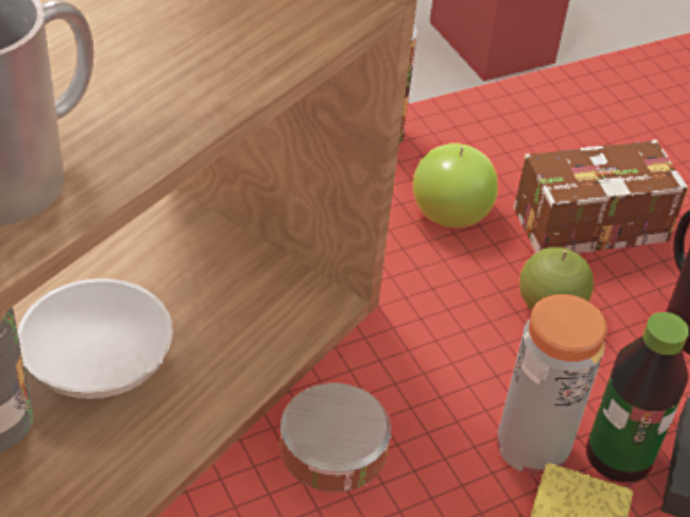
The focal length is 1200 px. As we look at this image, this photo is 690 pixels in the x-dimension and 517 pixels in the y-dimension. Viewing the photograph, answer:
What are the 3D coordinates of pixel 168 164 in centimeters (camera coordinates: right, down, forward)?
(-10.1, -5.4, 69.3)

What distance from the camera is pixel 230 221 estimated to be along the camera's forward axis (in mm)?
1102

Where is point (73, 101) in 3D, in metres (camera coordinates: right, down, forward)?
(-0.152, -0.088, 0.681)

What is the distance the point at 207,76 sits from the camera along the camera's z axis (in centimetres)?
75.5

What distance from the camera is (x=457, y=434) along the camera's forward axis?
3.159 feet

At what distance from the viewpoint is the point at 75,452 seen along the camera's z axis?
0.91 m

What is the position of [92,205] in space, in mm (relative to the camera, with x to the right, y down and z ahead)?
(-138, -29, 665)

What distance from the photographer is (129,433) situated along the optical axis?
3.042ft

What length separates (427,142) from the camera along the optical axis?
1227 millimetres

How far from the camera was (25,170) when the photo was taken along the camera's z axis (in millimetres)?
633

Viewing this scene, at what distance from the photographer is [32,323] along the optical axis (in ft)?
3.17

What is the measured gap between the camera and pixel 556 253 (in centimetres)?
103.6

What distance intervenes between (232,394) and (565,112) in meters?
0.53
